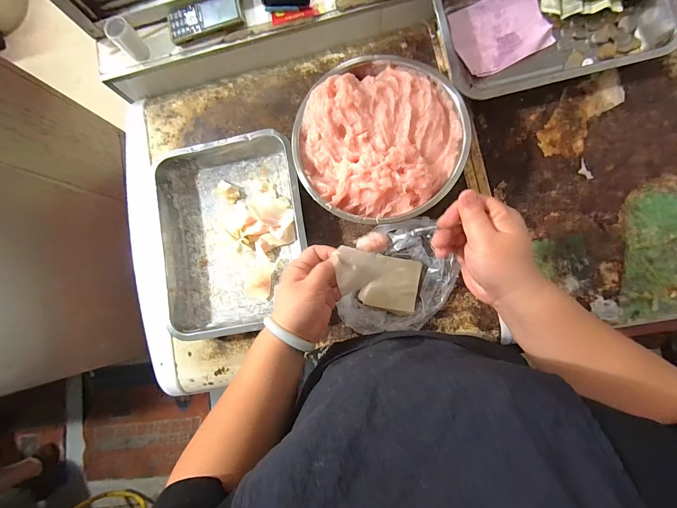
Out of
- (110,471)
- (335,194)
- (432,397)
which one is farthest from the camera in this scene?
(110,471)

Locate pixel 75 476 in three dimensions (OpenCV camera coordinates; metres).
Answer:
(-1.304, 1.103, 1.533)

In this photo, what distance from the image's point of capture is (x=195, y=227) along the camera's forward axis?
1.770ft

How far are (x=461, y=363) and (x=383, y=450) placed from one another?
92 millimetres

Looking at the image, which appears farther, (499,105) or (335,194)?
(499,105)

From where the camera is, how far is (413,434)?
8.68 inches

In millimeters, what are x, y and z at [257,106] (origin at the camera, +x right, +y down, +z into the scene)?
(-143, -261, 547)

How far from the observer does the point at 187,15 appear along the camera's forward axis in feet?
1.70

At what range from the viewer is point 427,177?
405 mm

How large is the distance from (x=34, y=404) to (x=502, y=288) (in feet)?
6.88

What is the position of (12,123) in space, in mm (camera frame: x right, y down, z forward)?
(-1084, -435, 1029)

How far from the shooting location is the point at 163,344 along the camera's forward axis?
0.53 m

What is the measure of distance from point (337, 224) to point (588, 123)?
41.4cm

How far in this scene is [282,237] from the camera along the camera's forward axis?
1.621 feet

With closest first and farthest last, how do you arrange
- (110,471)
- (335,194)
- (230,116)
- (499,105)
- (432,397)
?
(432,397), (335,194), (499,105), (230,116), (110,471)

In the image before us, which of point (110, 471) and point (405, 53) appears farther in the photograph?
point (110, 471)

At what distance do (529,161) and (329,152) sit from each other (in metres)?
0.31

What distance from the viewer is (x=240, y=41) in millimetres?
524

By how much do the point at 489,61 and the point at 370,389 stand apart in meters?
0.53

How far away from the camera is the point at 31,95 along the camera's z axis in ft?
3.60

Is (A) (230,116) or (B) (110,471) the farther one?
(B) (110,471)

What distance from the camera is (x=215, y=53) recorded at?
53.7 centimetres

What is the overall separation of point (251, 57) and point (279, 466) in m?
0.62
